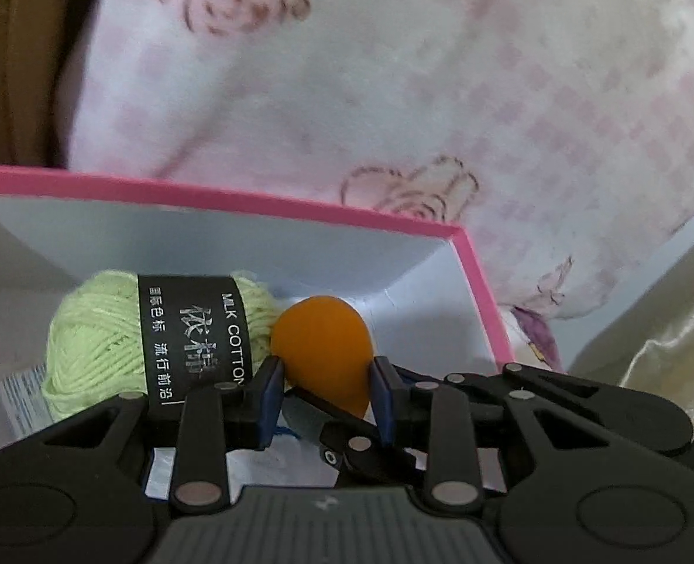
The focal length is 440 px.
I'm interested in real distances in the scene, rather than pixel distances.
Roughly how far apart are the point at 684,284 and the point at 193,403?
2.378 feet

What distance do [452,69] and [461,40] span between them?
17mm

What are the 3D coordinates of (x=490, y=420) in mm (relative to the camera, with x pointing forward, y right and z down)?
(93, 33, 31)

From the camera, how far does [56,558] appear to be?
4.1cm

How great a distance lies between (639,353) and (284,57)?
0.627 metres

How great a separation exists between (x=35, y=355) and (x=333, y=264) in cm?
18.4

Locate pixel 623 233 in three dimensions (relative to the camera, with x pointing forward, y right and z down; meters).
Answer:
(0.366, 0.271, -0.045)

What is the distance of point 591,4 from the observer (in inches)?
6.60

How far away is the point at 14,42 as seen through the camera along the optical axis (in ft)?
0.369

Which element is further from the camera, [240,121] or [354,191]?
[354,191]

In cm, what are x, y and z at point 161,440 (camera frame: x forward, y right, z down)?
(9.0, -4.2, 3.7)

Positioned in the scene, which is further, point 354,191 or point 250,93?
point 354,191

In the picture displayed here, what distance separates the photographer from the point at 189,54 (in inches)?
5.70

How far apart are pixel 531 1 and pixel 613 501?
0.203 meters

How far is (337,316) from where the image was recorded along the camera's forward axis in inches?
5.98

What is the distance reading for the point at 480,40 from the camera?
17.6cm

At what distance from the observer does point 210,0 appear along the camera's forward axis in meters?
0.130

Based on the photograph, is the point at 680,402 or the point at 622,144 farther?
the point at 680,402

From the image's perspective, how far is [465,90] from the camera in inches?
7.88

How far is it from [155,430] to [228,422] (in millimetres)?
17

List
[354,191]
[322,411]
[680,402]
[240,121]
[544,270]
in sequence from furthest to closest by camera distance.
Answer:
[680,402] → [544,270] → [354,191] → [240,121] → [322,411]

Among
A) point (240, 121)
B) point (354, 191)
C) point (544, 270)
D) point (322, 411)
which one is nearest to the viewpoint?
point (322, 411)

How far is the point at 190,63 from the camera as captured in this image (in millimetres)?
148
